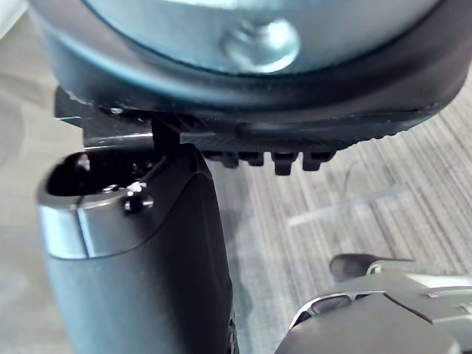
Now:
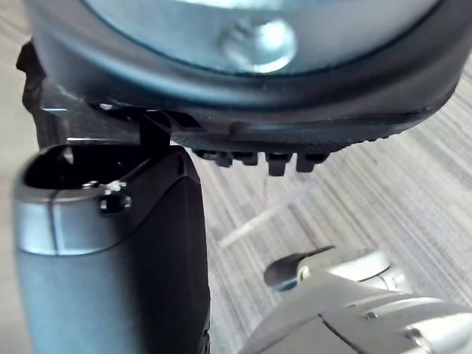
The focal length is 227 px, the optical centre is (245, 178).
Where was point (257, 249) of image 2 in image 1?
[326, 237]
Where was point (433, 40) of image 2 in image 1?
moved
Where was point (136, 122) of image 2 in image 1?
moved
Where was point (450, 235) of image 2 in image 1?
out of view
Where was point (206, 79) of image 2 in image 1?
moved
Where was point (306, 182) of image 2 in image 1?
[395, 184]
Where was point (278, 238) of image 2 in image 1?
[351, 233]
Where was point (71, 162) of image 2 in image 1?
moved
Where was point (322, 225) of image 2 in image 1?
[404, 232]
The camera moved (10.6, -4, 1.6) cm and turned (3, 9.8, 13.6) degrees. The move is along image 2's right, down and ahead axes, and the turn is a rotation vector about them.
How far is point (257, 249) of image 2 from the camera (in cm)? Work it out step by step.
In image 1: (326, 237)
Lens distortion: small
With the camera's turn undone = (326, 237) rotated by (-3, -9.8, -13.6) degrees = (298, 231)
Parallax in x = 298 − 257 = 41 px
Pixels from centre = 298 − 245 = 53 px
Depth = (focal length × move right − pixels from centre × move ahead) ÷ parallax = (227 × 10.6 − 53 × 1.6) ÷ 41 = (2406.2 − 84.8) ÷ 41 = 2321.4 ÷ 41 = 56.6 cm
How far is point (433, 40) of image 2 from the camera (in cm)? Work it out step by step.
In image 1: it moved, so can't triangulate
Depth by eye ≈ 4.0 cm
